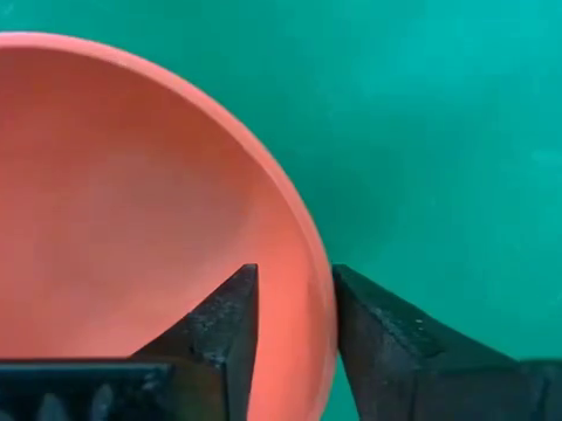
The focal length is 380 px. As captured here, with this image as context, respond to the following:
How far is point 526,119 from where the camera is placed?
16.3cm

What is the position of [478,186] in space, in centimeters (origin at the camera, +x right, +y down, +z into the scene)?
(8.6, -1.1, 17.1)

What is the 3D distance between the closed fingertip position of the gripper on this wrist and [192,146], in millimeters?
60

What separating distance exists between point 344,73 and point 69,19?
11.8cm

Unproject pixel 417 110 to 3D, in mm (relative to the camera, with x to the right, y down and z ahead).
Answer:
(57, -42, 163)

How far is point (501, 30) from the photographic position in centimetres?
15.3

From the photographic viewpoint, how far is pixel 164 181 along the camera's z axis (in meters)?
0.145

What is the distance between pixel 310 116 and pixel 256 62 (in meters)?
0.032

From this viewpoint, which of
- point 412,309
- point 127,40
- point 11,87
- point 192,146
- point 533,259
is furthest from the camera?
point 533,259

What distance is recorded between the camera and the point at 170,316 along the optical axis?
0.163 m

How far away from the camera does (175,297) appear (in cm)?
16.2

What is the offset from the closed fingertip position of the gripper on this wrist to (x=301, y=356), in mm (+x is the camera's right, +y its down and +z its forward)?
(2, 25, 8)

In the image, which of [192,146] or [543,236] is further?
[543,236]

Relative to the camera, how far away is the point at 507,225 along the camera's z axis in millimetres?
175

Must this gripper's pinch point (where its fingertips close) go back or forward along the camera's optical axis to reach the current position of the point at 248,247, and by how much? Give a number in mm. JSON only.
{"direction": "forward", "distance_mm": 33}

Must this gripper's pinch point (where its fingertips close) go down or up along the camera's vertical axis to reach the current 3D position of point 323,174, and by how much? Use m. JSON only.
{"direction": "up", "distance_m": 0.036}

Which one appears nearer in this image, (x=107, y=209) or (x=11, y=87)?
(x=11, y=87)

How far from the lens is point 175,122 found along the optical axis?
124 mm

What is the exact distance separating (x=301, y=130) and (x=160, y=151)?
61 mm

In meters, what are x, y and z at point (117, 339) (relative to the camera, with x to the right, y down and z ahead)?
(-0.072, 0.057, 0.163)

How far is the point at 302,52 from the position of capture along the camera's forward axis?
0.515 feet

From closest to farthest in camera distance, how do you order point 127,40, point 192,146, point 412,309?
point 412,309, point 192,146, point 127,40

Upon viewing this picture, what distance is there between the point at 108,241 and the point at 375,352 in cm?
12.3

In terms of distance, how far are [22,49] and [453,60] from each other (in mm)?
151

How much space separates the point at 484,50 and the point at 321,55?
0.212ft

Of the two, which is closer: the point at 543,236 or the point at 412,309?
the point at 412,309

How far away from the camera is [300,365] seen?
0.117 m
